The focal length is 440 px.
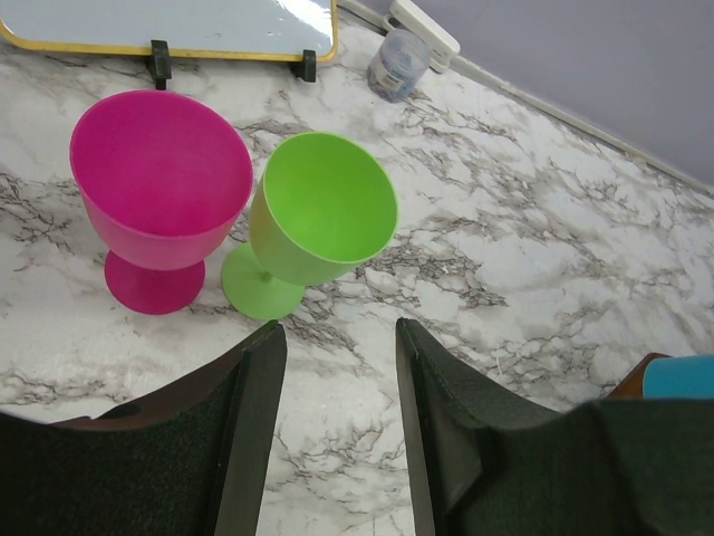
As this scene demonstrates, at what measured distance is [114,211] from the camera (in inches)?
10.47

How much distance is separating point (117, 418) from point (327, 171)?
0.24 meters

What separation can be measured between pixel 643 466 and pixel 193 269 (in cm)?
36.8

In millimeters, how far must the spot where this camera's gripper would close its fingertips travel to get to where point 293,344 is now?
244

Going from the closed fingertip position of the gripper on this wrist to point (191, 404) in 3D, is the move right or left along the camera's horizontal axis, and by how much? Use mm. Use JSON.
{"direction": "left", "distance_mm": 23}

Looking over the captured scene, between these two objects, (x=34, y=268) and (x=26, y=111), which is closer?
(x=34, y=268)

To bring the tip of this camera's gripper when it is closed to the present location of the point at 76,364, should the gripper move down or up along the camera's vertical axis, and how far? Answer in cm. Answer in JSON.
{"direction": "down", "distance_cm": 4.6}

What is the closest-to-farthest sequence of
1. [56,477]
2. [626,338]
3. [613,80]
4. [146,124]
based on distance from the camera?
[56,477], [146,124], [626,338], [613,80]

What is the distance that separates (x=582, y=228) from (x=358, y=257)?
0.47 m

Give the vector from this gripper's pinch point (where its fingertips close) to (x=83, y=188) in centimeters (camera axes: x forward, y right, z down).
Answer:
(4.5, -11.7, -5.7)

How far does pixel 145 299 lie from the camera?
1.113ft

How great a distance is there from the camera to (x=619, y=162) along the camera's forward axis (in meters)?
0.72

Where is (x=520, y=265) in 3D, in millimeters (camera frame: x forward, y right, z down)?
(538, 196, -11)

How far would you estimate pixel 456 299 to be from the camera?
478 mm

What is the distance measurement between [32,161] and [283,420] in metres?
0.28

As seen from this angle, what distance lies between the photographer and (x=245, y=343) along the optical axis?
0.12m

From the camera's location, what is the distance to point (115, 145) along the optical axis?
23.3cm

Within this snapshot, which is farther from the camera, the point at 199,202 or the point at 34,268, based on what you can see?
the point at 34,268

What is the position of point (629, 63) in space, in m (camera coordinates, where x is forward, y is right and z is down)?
(0.616, 0.383, -0.300)

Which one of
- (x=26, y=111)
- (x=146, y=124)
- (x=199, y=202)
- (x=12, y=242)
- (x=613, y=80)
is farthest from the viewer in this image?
(x=613, y=80)

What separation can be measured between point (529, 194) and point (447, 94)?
173mm

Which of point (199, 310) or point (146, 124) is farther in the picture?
point (199, 310)

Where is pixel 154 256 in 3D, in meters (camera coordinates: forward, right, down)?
(0.225, -0.107, -0.009)

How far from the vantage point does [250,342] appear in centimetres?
11.9

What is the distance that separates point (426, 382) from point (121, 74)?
42.9 centimetres

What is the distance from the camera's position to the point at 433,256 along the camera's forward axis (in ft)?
1.58

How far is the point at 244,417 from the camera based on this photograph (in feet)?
0.31
